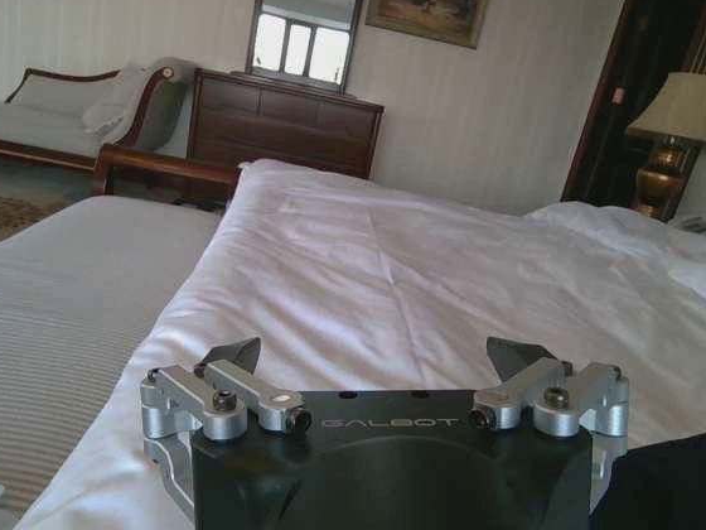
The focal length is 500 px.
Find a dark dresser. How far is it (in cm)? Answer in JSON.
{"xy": [248, 119], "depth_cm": 301.7}
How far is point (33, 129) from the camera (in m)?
2.73
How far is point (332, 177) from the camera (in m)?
1.56
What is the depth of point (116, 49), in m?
3.29
